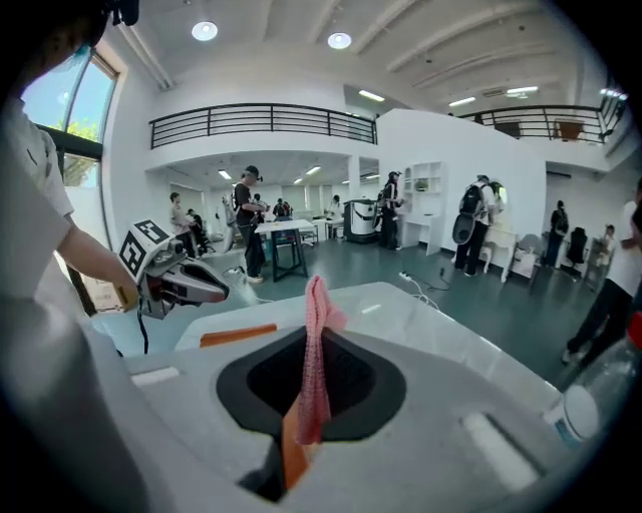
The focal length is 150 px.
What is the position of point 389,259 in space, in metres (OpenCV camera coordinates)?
(1.344, 0.113, 2.624)

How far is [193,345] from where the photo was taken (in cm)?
26.1

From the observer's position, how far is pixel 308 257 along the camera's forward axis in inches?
118.31

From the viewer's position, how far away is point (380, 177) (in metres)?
4.069

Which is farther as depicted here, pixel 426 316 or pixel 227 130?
pixel 227 130

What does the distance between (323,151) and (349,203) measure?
5.100 feet

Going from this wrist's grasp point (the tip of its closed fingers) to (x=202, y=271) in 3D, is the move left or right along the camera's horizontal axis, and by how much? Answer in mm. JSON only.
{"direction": "left", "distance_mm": 200}

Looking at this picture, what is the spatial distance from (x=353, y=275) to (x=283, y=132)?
362.9cm

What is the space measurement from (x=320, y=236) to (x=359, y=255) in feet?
6.296

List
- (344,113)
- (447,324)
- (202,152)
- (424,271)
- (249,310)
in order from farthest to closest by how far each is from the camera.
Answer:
1. (344,113)
2. (202,152)
3. (424,271)
4. (249,310)
5. (447,324)

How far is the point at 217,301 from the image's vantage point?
214mm

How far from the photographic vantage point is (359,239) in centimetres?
363.0

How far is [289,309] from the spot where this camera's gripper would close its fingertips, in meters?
0.318

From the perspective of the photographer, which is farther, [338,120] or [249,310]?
[338,120]

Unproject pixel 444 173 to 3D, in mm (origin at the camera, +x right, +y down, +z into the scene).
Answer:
(2594, -1599, 2318)

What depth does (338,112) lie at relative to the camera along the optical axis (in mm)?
3400

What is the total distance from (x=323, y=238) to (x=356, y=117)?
3.911 metres

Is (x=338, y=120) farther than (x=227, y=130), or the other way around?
(x=338, y=120)

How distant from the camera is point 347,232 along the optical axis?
389.1cm

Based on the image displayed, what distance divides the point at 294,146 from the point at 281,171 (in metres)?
1.944

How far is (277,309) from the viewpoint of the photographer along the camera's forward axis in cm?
40.3

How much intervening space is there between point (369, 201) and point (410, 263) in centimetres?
182.8

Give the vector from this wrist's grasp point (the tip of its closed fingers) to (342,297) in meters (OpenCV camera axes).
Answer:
(0.085, 0.080, 0.335)

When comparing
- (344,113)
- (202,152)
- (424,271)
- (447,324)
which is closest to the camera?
(447,324)

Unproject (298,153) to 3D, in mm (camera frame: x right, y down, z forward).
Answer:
(-484, -2676, 3660)

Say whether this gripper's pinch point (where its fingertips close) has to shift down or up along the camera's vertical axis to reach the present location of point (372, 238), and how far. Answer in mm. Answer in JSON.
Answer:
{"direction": "up", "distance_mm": 405}

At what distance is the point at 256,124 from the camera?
9.478 ft
